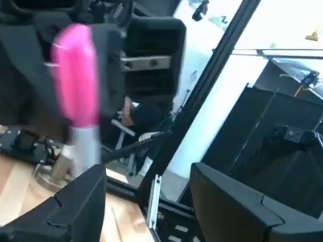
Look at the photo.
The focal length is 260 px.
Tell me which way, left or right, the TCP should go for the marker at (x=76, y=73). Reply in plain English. To reach the marker at (x=76, y=73), the hand has to go left.
